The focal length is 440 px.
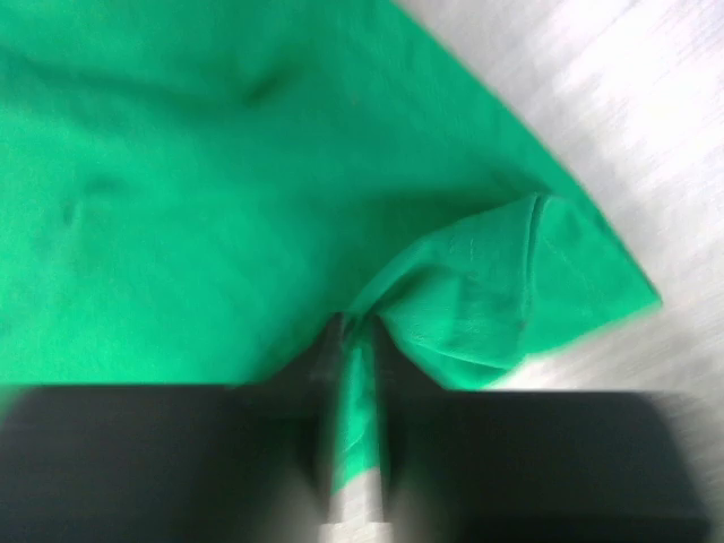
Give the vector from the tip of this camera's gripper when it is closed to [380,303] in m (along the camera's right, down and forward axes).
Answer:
(0.009, -0.005, 0.026)

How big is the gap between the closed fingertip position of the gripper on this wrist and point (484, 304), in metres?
0.057

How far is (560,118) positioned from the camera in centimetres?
15.4

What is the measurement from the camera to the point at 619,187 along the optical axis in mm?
164

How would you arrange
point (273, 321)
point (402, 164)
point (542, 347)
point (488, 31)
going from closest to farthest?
point (488, 31) → point (402, 164) → point (542, 347) → point (273, 321)

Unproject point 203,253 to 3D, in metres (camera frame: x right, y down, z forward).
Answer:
(-0.071, -0.008, 0.197)

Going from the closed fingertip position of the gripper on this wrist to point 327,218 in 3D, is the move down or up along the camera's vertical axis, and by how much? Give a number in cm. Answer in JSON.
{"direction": "up", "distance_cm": 3.9}

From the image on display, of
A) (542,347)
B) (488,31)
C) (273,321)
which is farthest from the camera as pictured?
(273,321)

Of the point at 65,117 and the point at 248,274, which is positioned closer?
the point at 65,117

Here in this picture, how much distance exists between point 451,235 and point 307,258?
63 millimetres

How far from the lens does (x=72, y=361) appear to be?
241 millimetres

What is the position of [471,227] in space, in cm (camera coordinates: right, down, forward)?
(4.1, -1.7, 17.0)

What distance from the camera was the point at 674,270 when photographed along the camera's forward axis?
0.584ft

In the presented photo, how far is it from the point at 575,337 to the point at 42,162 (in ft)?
0.775

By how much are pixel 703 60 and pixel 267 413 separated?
17.4cm

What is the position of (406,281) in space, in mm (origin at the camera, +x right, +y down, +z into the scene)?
(17, 4, 175)

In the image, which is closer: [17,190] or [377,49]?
[377,49]

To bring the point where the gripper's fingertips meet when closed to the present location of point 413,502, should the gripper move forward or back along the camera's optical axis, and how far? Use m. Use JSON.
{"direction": "back", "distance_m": 0.091}

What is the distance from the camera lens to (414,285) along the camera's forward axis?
0.573 ft

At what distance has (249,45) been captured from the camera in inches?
5.93

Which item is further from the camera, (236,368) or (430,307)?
(236,368)

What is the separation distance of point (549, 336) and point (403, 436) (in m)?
0.158

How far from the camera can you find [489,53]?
14.6 cm

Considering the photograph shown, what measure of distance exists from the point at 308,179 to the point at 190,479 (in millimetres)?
147

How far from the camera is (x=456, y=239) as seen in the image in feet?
0.561

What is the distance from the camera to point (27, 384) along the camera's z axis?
256mm

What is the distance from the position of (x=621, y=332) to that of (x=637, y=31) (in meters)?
0.121
